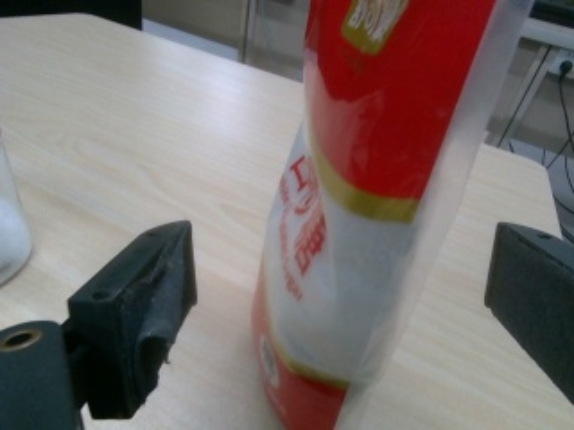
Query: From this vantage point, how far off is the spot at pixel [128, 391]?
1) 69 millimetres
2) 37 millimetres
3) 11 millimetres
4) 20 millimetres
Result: 1
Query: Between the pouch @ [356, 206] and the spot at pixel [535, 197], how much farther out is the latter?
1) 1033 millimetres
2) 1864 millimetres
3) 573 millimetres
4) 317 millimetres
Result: 4
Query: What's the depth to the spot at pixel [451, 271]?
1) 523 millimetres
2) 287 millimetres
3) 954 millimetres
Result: 2
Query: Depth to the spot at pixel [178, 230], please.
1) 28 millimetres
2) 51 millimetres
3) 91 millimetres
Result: 3
